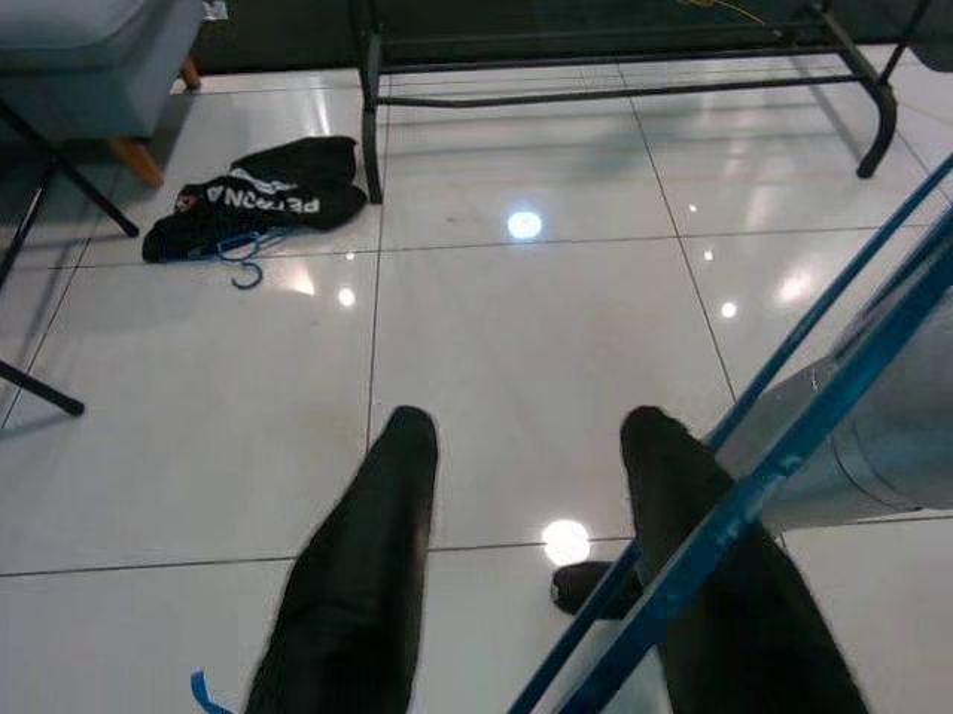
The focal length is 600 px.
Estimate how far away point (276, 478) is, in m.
0.836
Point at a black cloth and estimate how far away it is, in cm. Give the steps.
Location: (292, 185)
Edge pixels: (160, 218), (353, 175)
Apparent size = √((353 − 160)² + (218 − 175)²) = 198 px
Real size ≈ 35.5 cm
Distance = focal length × real size ÷ apparent size = 600 × 35.5 ÷ 198 = 107.6 cm
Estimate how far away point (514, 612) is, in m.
0.738
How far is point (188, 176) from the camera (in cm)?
116.6
